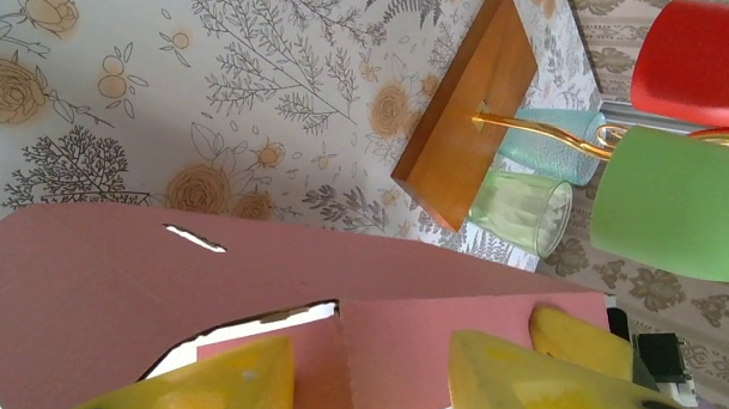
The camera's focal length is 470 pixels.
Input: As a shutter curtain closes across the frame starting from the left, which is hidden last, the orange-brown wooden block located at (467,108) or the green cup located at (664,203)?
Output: The green cup.
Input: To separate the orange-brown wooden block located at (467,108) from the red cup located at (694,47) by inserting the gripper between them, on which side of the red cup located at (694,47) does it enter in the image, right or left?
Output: Left.
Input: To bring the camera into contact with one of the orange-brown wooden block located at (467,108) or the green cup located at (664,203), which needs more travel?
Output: The orange-brown wooden block.
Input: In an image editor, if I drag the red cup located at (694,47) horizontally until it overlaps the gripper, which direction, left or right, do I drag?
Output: Left.
